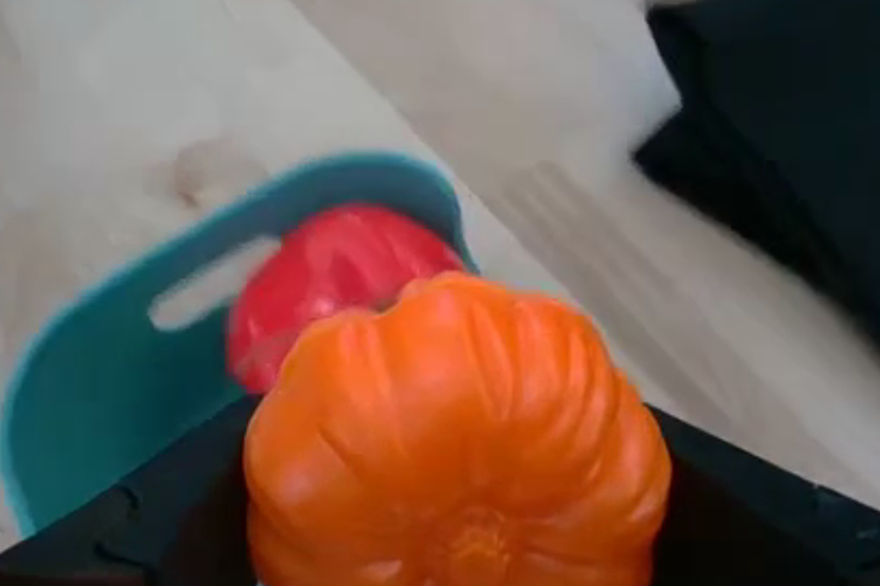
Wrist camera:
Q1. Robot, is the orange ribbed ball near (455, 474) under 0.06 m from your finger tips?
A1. Yes

